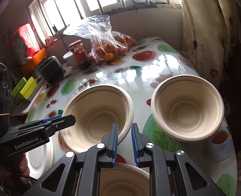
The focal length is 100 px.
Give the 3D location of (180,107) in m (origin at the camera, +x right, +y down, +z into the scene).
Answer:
(0.121, 0.018, 0.177)

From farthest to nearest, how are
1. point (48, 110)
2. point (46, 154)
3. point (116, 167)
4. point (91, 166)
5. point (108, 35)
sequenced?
point (108, 35)
point (48, 110)
point (46, 154)
point (116, 167)
point (91, 166)

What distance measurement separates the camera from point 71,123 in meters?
0.144

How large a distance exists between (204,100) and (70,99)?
0.374 m

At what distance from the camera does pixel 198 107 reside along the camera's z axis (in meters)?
0.155

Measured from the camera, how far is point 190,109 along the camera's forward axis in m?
0.164

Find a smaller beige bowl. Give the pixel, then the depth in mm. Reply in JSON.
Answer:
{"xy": [187, 107], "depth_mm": 169}

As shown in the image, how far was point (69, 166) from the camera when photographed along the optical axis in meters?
0.051

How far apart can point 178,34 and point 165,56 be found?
37.9 cm

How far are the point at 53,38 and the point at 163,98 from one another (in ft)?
2.807

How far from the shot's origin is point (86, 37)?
39.9 centimetres

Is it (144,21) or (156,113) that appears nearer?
(156,113)

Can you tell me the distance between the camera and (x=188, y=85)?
16.6 cm

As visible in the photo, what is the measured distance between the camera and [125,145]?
0.170 m

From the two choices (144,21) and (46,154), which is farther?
(144,21)

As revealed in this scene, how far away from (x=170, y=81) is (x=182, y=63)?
15.3 centimetres

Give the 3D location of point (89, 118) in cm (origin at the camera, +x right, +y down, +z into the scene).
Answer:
(-6.4, 4.3, 19.5)

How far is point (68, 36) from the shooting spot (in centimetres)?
55.2
